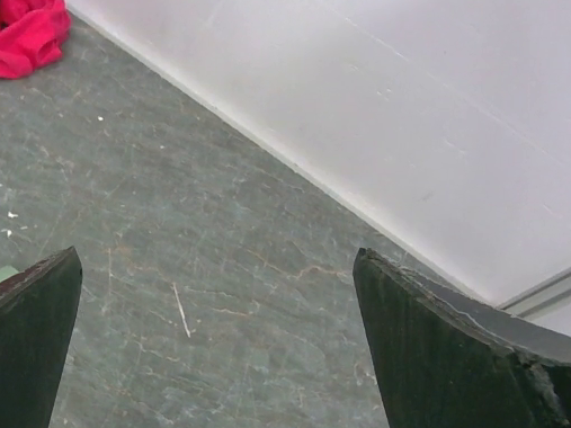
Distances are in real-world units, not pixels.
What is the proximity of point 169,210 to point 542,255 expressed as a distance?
52.0cm

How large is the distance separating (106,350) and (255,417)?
17.7 centimetres

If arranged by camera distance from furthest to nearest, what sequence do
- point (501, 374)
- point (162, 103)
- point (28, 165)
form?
point (162, 103)
point (28, 165)
point (501, 374)

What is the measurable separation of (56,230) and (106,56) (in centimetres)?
33.7

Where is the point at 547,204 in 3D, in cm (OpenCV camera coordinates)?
(33.6, -1.3, 67.8)

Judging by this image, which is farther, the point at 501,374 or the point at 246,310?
the point at 246,310

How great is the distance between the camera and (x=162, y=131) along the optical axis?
709mm

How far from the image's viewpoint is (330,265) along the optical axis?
0.701 metres

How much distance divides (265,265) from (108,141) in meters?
0.279

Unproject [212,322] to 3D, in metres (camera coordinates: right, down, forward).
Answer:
(-0.088, 0.129, 0.574)

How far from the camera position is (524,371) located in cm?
7.2

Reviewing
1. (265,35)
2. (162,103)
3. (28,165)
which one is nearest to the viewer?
(28,165)

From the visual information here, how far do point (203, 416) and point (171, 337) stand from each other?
91mm

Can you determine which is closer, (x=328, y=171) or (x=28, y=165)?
(x=28, y=165)

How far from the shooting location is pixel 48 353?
4.53 inches

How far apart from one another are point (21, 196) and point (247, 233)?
0.964 feet

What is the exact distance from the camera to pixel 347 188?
0.786 meters

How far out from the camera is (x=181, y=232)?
0.626m

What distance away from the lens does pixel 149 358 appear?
0.519 m

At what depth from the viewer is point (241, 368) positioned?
1.832ft

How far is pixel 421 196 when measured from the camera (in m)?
0.746

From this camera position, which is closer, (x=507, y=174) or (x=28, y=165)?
(x=28, y=165)

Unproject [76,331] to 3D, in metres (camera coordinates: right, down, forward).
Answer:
(-0.225, 0.127, 0.500)
